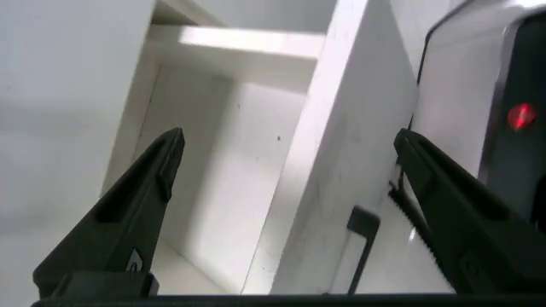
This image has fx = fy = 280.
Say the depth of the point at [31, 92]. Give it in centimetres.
Approximately 20.7 cm.
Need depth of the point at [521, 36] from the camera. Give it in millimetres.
Approximately 377 mm.
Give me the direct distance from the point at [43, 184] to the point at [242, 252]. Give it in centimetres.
Approximately 25.5 cm.
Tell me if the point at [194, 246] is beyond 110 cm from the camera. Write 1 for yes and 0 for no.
0
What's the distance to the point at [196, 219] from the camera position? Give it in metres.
Approximately 0.457 m.
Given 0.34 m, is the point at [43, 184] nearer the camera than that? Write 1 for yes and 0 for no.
1
